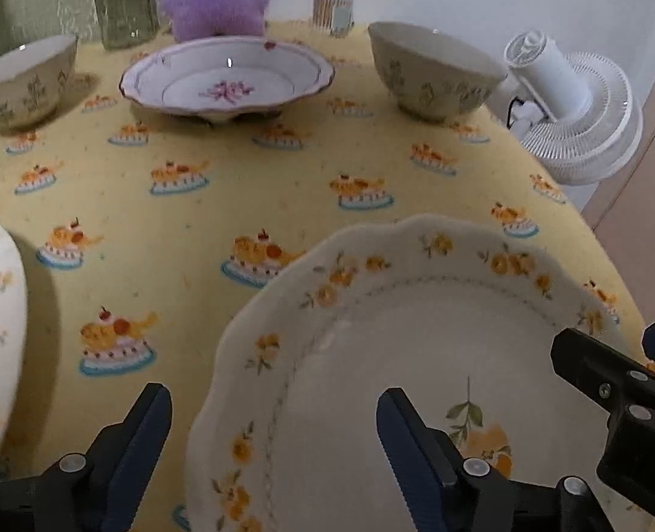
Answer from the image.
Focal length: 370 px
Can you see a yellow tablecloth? Yes
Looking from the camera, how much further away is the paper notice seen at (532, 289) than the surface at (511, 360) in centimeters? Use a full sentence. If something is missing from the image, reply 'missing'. missing
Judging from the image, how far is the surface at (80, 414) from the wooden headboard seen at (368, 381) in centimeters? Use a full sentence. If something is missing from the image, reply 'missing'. missing
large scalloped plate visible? Yes
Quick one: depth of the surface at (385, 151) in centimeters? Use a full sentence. By my estimate, the surface at (385, 151) is 27.0 cm from the camera.
